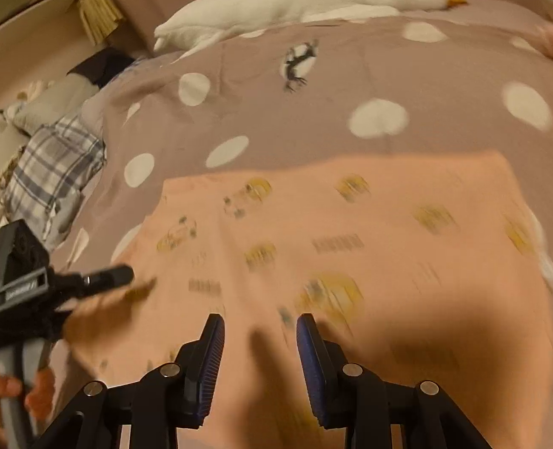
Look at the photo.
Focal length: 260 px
<question>Which lies at a shorter distance from the camera: the peach garment at (347, 240) or the plaid pillow at (53, 171)?</question>
<answer>the peach garment</answer>
<question>Please compute the straight-line distance between the plaid pillow at (53, 171) and the spot at (276, 345). Use millimeters.</question>
<answer>Best guess: 839 mm.</answer>
<question>Distance between the bedspread at (305, 142) and the peach garment at (347, 240) please
Use millimeters.</question>
<answer>I'd say 149 mm.</answer>
<question>Given 64 mm, is the spot at (252, 349) nearer the camera than that?</question>
<answer>No</answer>
<question>Is the spot at (431, 247) set back farther from the camera than the bedspread at (305, 142)?</question>
<answer>No</answer>
